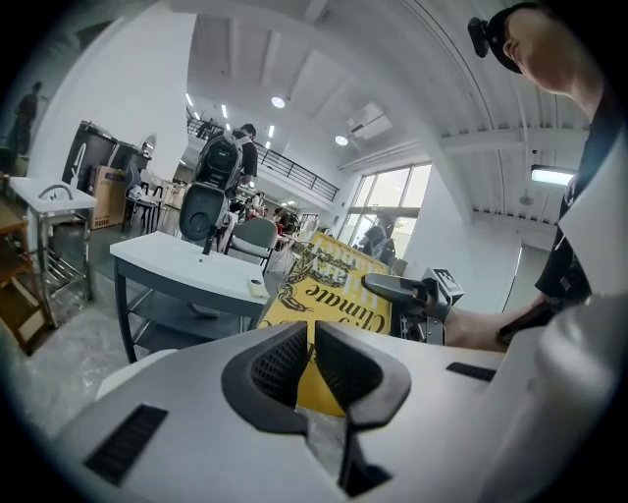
Report the depth value at the surface at (x=429, y=323). No need to be exact.
178 millimetres
What depth does the camera see the yellow cover at (x=339, y=295) at? No need to be exact.
192 millimetres
Range to the surface at (x=352, y=337)? No need to be exact.
79 millimetres
How far apart are the yellow cover at (x=339, y=295) and the surface at (x=417, y=299) in real space, point to point? No need to be exact.
130 millimetres
Need depth of the surface at (x=394, y=332) from the camera. No need to be exact.
192 millimetres
Find the distance between the surface at (x=391, y=286) and the surface at (x=394, y=332). No need to be exact.
72 millimetres
